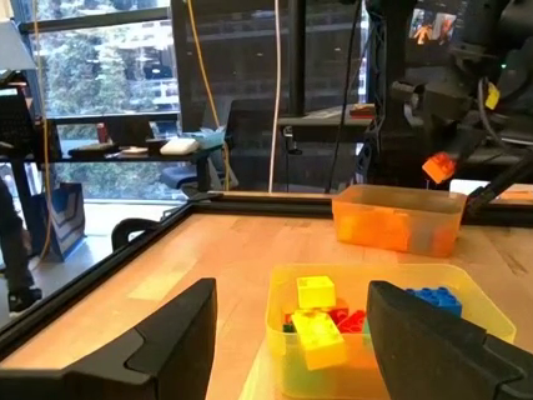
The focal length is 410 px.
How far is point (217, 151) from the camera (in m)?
2.567
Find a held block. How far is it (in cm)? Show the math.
Location: (440, 168)
Edge pixels: (429, 177), (450, 156)
Span in pixels = sqrt((450 - 429)^2 + (177 - 156)^2) = 30 px
True span ≈ 3.7 cm
Distance from the camera = focal length * true span / span in pixels = 410 * 3.7 / 30 = 50.6 cm
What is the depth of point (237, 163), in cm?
318.9
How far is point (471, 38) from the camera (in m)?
0.450
